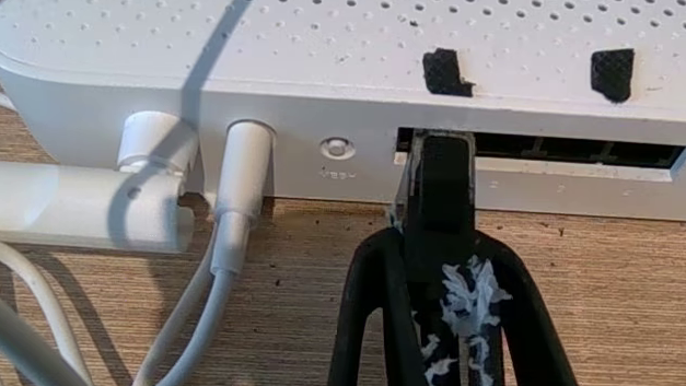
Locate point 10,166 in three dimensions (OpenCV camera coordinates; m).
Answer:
(-0.058, -0.004, 0.128)

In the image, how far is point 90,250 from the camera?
0.486ft

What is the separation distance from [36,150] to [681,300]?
14.2 centimetres

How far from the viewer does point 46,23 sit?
0.132 metres

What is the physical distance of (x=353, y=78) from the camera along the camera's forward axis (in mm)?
126

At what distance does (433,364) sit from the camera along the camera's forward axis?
93mm

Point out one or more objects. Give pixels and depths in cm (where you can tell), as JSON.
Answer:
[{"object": "router", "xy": [504, 22], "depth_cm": 13.2}, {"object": "ethernet cable", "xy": [34, 367]}]

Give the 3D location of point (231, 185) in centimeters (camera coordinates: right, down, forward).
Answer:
(-1.9, -0.1, 12.6)

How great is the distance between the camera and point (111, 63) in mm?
128

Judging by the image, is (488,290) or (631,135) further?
(631,135)

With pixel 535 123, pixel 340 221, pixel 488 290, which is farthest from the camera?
pixel 340 221

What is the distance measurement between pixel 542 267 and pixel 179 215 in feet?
0.240

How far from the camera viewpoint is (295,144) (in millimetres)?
136

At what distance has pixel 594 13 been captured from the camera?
0.133 m

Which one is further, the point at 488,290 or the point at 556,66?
the point at 556,66

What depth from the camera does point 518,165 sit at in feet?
0.454

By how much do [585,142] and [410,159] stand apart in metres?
0.038

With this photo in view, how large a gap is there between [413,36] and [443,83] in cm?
1.2
